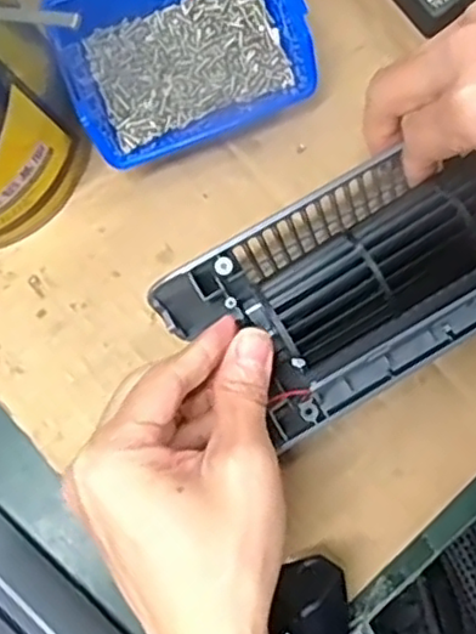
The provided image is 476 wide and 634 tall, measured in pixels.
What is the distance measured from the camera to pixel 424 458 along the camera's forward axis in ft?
1.164

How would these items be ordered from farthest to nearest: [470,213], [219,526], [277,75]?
[277,75]
[470,213]
[219,526]

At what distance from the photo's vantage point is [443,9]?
35.0 cm

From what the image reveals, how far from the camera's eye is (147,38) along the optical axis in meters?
0.367

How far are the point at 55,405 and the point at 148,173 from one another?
120 mm

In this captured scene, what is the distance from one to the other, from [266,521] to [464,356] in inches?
5.39

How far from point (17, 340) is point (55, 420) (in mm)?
42

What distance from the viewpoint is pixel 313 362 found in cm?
31.4

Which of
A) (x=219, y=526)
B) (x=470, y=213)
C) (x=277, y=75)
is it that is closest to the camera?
(x=219, y=526)

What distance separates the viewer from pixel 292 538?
35.7cm

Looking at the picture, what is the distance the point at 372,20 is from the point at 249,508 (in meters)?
0.249

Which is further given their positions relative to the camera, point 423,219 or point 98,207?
point 98,207

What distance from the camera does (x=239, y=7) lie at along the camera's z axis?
14.11 inches

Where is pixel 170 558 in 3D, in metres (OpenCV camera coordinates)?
(-0.021, 0.079, 0.267)

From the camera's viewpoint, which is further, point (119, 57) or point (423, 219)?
point (119, 57)

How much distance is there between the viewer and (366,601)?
0.358m

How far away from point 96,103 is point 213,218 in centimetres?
7.9

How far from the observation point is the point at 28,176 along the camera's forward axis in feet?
1.081

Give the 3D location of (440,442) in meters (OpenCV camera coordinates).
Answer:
(0.095, 0.057, 0.355)

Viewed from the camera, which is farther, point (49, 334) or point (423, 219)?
point (49, 334)

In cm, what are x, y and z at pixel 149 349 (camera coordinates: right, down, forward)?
(-4.1, 1.4, 36.9)

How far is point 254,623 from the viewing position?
269mm
